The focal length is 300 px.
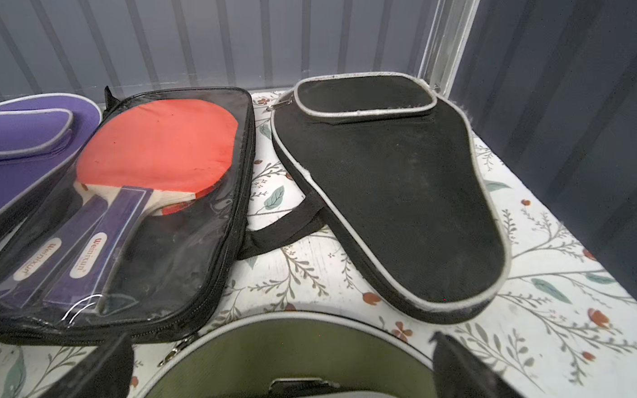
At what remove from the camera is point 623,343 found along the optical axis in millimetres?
212

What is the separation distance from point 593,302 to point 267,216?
0.233m

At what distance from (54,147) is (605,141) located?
0.509 m

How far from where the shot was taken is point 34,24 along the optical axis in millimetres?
326

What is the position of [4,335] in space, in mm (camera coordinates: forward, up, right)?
(160, -74, -181)

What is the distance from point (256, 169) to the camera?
0.300m

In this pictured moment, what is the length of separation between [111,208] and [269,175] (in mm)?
136

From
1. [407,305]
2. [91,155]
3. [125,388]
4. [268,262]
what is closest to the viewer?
[125,388]

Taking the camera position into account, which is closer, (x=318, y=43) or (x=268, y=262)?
(x=268, y=262)

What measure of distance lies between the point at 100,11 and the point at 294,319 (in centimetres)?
40.7

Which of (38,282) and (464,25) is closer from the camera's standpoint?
(38,282)

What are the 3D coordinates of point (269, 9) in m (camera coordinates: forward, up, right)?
(0.373, 0.228, -0.065)

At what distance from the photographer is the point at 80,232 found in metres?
0.202

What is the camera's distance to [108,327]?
0.161m

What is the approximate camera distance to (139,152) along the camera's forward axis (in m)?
0.263

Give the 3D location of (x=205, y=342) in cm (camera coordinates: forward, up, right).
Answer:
(16.4, -7.3, -6.3)

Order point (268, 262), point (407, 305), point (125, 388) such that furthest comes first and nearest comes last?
point (268, 262) → point (407, 305) → point (125, 388)

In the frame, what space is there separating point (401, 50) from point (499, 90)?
5.51 inches

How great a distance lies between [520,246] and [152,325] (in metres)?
0.266

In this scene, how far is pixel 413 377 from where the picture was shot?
169 mm

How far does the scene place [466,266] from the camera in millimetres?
207

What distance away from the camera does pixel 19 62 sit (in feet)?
1.141

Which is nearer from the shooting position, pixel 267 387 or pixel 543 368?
pixel 267 387
